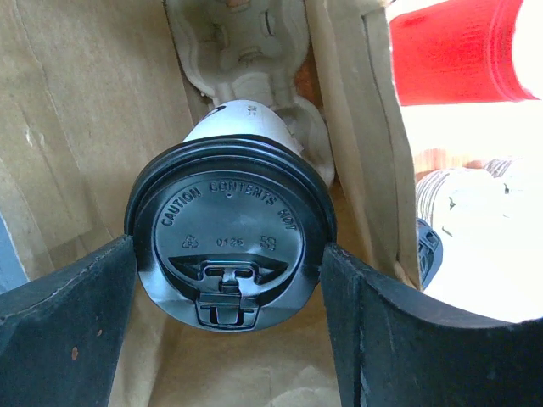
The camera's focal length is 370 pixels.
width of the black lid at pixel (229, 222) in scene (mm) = 79
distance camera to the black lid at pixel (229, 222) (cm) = 13.6
